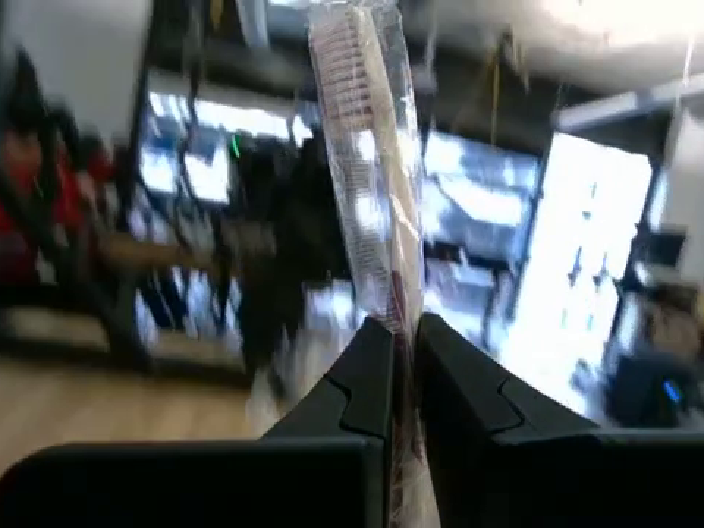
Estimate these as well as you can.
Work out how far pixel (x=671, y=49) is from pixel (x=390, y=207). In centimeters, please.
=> That's roughly 468 cm.
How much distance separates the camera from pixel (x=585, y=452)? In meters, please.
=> Around 0.04 m.
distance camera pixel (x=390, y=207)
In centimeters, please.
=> The depth is 10 cm.
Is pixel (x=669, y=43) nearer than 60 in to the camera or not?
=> no
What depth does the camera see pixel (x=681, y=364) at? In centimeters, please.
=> Looks like 287 cm.
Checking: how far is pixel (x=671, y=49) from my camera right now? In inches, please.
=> It's about 144 in away.
